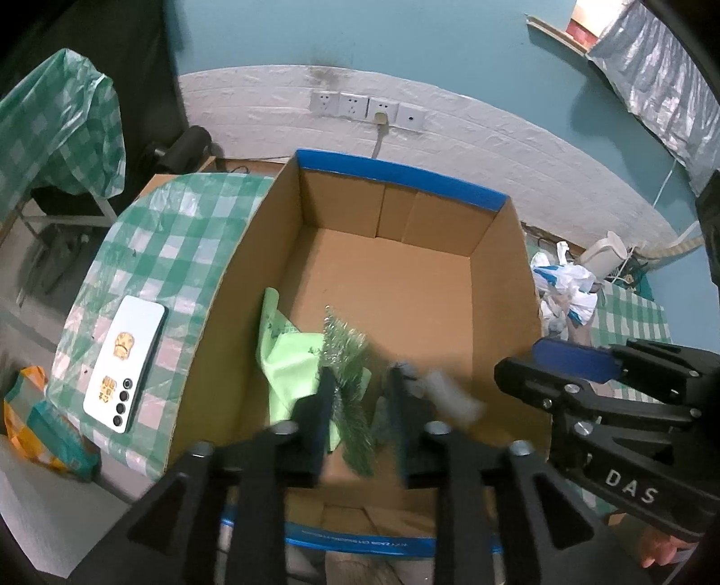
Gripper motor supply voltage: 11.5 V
The checked cover at <148, 252> is it farther from camera than the spot at <349, 382>? (Y/N)
Y
Say the depth of the point at <201, 159>. (Unit: mm)
about 756mm
In this image, which is closer: the point at <502, 272> or the point at <576, 167>?
the point at <502, 272>
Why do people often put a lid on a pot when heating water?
A lid traps heat and steam, so the water boils faster.
Is the gap between the camera and the box at <500, 287> smaller than 100mm? (Y/N)
N
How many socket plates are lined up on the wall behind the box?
There are four socket plates in a row.
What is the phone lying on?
The phone is lying on a green and white checked cloth.
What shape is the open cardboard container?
Rectangular, with open top
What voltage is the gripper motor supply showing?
The gripper motor supply is showing 11.5 V.
